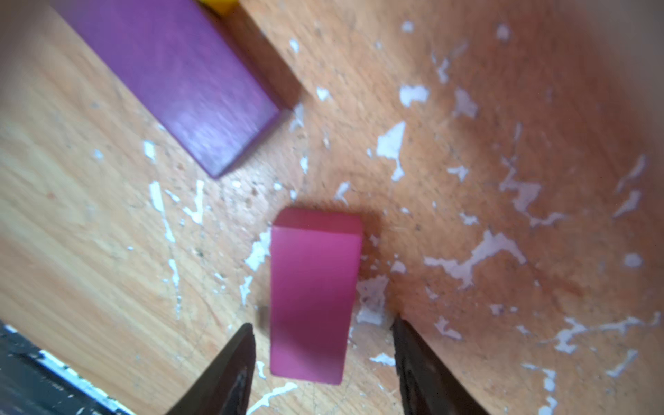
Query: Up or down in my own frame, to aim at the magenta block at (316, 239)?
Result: Up
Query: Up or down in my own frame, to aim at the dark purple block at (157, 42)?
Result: Up
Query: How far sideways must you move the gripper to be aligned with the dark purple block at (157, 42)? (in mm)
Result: Left by 43 mm
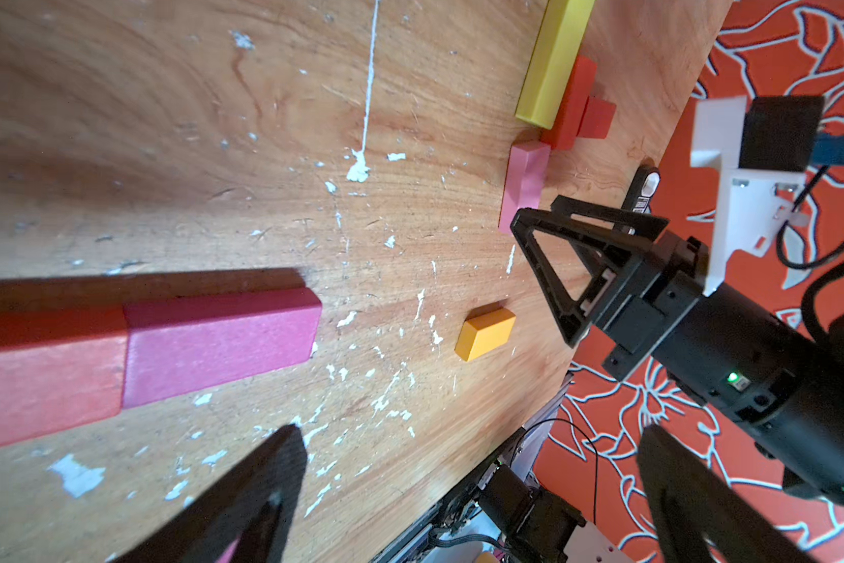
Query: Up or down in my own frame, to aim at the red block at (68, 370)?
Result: Up
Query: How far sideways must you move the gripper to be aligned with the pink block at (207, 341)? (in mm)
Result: Left by 89 mm
